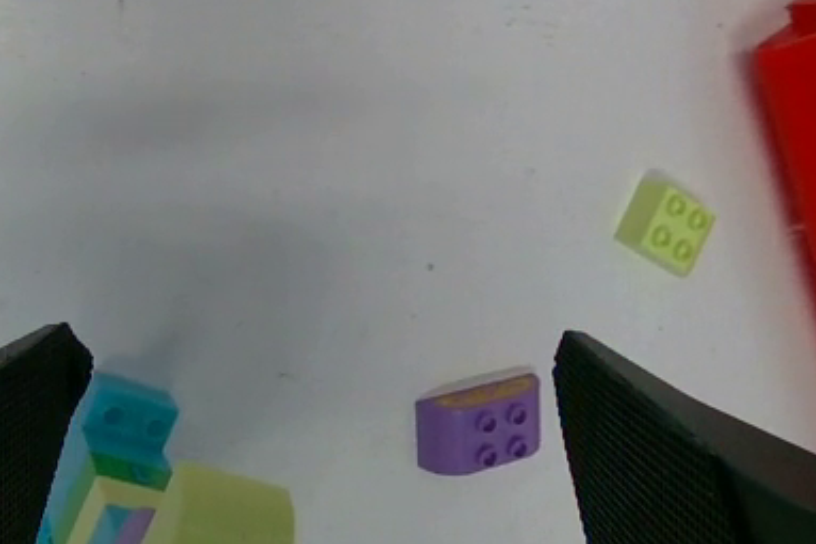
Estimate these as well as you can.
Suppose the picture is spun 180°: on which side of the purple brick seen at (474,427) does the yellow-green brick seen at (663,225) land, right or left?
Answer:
left
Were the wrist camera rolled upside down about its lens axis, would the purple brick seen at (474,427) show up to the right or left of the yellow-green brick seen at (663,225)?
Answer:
right
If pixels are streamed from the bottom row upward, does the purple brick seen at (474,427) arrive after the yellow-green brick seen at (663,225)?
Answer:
no
